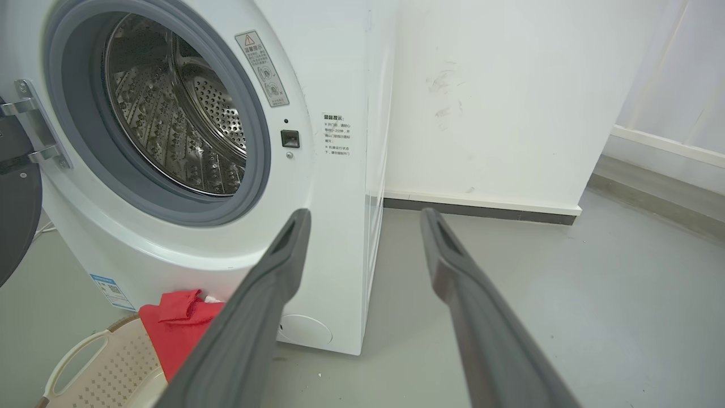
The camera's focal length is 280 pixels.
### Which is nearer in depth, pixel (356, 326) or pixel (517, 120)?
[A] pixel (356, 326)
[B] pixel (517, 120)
A

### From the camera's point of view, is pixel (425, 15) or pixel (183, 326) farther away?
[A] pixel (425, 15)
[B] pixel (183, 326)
A

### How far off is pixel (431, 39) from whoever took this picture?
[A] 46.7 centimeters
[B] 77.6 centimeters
B

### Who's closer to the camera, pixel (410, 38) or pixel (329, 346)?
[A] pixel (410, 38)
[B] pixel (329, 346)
B

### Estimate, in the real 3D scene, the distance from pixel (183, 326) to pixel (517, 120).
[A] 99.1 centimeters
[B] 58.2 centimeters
A

